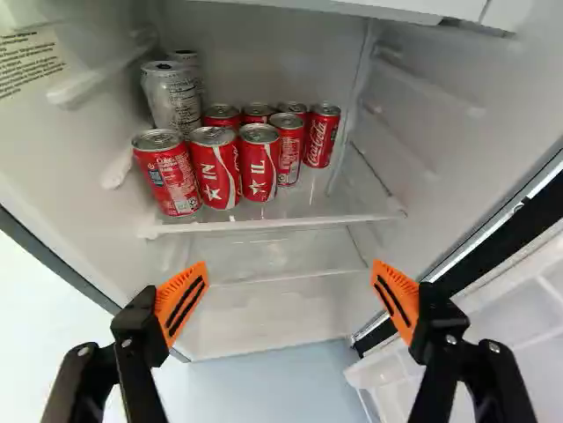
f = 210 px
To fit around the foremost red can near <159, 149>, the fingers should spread 5.5 cm.
